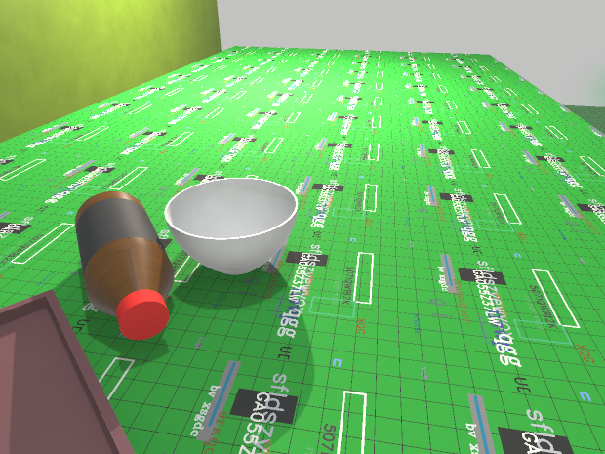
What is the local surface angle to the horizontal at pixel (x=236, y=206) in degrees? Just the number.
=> 62
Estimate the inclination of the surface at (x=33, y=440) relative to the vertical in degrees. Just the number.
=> 90
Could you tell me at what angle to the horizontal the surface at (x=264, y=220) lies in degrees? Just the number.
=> 55
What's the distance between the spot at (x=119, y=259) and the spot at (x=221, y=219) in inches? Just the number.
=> 5
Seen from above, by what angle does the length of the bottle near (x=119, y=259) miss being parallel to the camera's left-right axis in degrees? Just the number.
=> 61
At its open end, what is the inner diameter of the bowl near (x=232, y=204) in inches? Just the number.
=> 4
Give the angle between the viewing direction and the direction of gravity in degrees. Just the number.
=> 59
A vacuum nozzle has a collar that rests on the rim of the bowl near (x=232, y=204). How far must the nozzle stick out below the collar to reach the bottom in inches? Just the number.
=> 2
